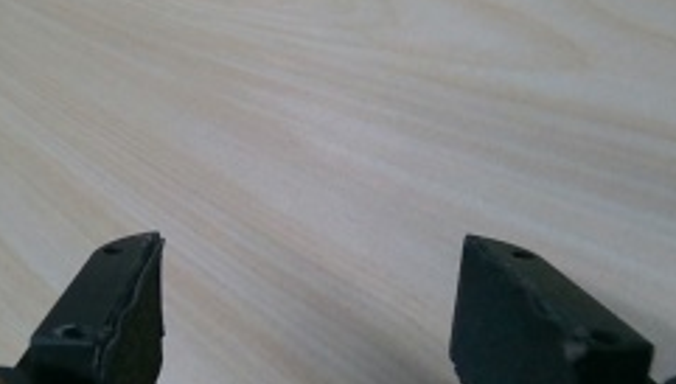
- distance camera the spot at pixel (632,357)
(Unit: metres) Reply in plain English.
- Around 0.071 m.
- which of the spot at pixel (307,371) and the spot at pixel (71,318) does the camera see from farther away
Reply in plain English.
- My answer is the spot at pixel (307,371).
- How far does the camera sit from the spot at pixel (136,9) in metres? Reply in plain English.
- It's roughly 0.237 m from the lens.
- For the spot at pixel (189,304) and the spot at pixel (668,245), which is farther from the camera? Reply in plain English.
- My answer is the spot at pixel (189,304).
- Distance of the spot at pixel (652,158) from camera < 0.2 m? (yes/no)
- Yes.
- Estimate how far the spot at pixel (307,371) lies from the spot at pixel (668,245) in the physical scene. (Unit: metres) Reply in plain English.
- My estimate is 0.083 m.
